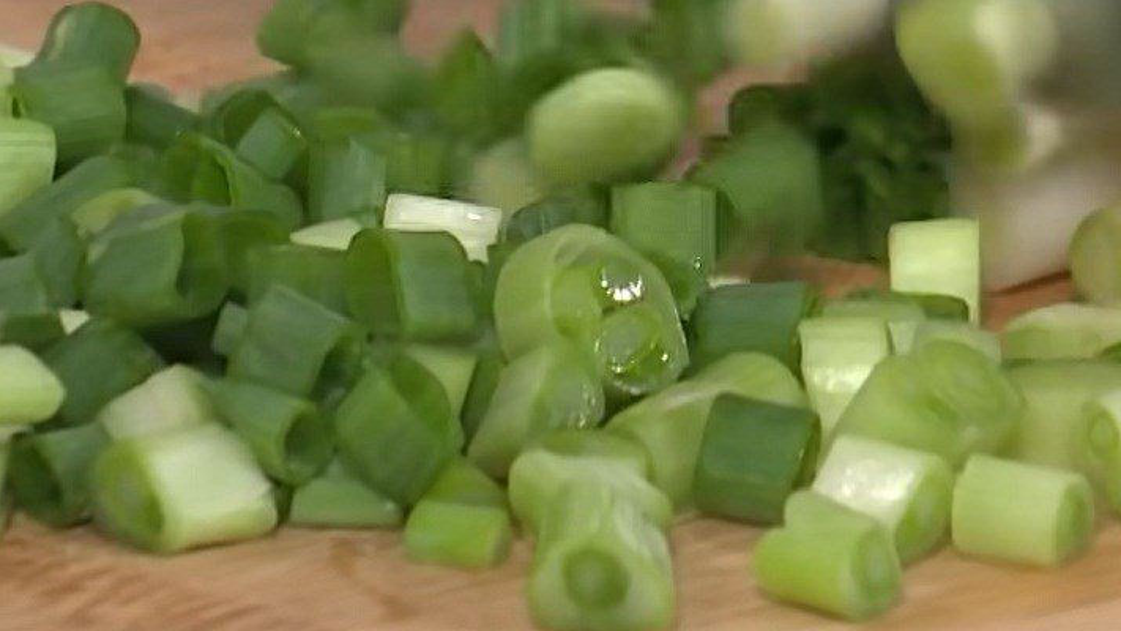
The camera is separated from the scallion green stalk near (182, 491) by 25.3 centimetres.
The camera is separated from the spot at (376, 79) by 30.4 centimetres.
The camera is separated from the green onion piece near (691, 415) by 26.1 centimetres.
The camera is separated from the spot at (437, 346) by 26.7 centimetres.
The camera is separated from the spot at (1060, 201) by 28.8 centimetres.
